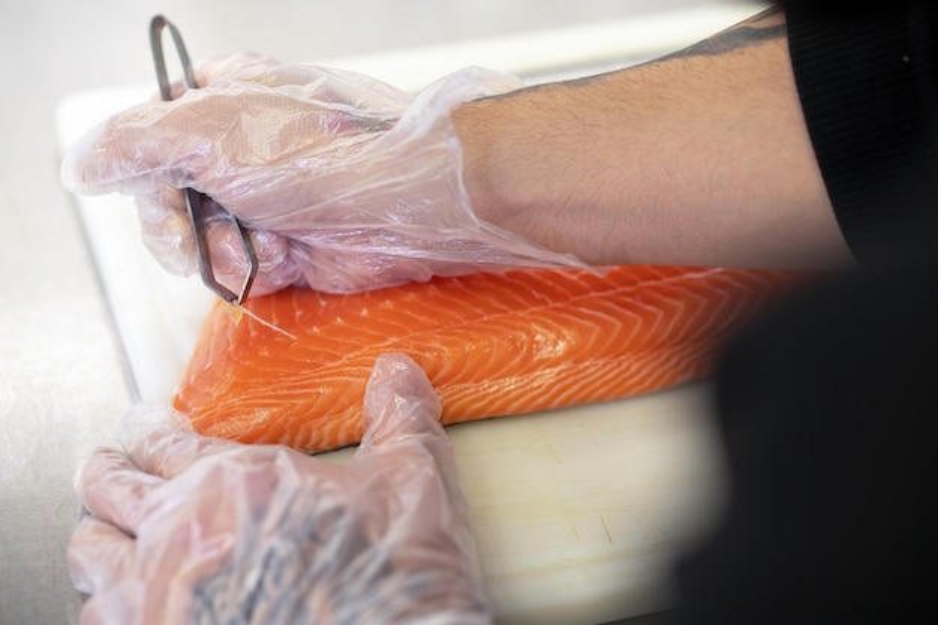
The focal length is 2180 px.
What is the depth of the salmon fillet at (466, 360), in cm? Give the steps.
Edge pixels: (202, 329), (796, 278)
Actual size: about 30.4 cm
Apparent size = sqrt((796 - 202)^2 + (329 - 278)^2) = 596 px
Distance from the camera = focal length * actual size / apparent size = 2180 * 30.4 / 596 = 111.2 cm
